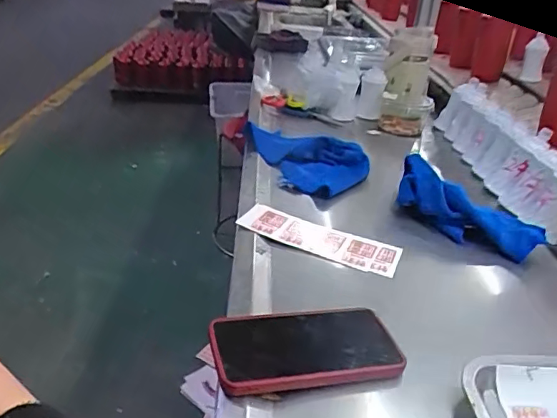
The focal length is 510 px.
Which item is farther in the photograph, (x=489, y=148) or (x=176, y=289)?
(x=176, y=289)

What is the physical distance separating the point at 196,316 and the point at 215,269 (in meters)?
0.201

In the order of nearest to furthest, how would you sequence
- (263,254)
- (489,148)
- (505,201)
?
1. (263,254)
2. (505,201)
3. (489,148)

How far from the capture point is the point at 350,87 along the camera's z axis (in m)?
1.151

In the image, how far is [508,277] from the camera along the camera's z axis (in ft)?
2.260

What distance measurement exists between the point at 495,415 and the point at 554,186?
44.2 centimetres

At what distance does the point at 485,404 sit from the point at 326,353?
13.4 centimetres

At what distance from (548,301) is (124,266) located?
141.8cm

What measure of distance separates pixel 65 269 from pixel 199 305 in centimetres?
48.9

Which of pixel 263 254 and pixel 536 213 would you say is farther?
pixel 536 213

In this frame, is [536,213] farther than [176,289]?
No

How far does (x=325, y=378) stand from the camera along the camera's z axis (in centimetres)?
43.2

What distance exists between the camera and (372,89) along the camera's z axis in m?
1.159

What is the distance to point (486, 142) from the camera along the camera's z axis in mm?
995

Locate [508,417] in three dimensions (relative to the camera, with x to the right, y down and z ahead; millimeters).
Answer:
(188, 170, 427)

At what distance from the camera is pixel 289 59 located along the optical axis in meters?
1.697

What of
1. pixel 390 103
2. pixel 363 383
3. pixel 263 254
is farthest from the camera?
pixel 390 103

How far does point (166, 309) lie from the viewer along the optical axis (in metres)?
1.661

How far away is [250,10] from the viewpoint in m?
2.509

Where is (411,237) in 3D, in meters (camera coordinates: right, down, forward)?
(0.185, 0.040, 0.724)

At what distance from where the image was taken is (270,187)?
0.801 m

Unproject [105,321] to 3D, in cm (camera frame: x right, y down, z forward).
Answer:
(-54.0, 35.1, 156.5)

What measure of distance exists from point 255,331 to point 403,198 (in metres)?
0.394
